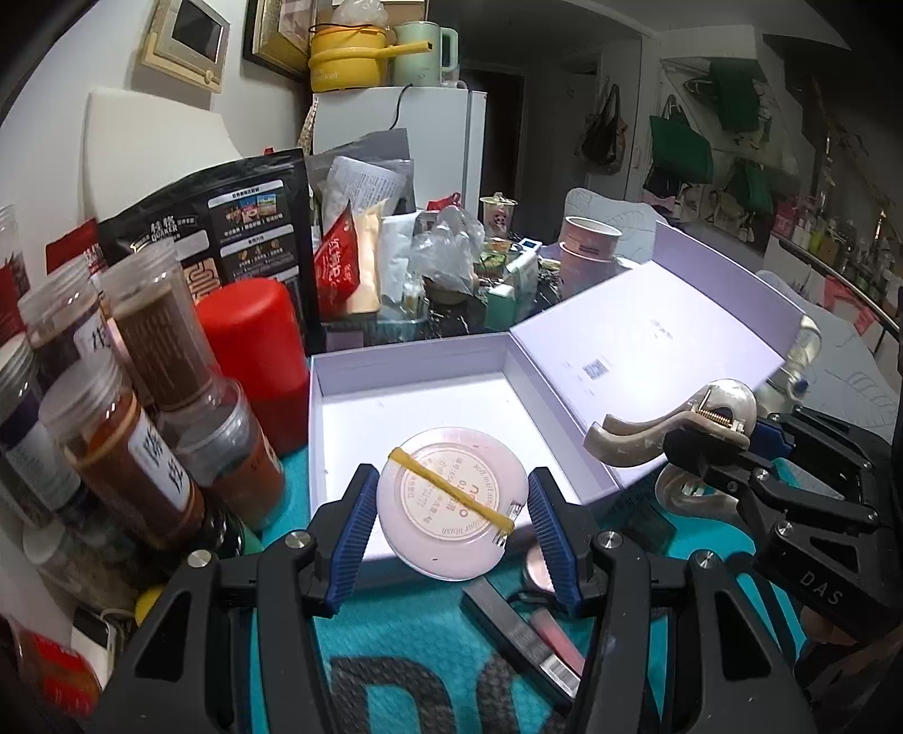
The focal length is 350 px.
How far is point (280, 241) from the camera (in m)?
0.320
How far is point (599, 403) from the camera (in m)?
0.283
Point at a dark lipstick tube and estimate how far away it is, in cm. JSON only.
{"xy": [514, 633], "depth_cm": 17.7}
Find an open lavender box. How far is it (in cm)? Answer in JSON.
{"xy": [407, 362], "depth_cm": 37.5}
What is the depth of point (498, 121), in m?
2.920
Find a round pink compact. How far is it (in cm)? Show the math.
Pixel: (452, 503)
Opposite edges: (381, 472), (514, 529)
Size in the image = √((514 − 381)² + (529 − 472)²) = 145 px
True size ≈ 4.9 cm
Distance = focal length × true size / size in the image = 350 × 4.9 / 145 = 11.8 cm
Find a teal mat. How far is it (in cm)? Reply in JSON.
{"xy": [407, 638], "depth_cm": 19.0}
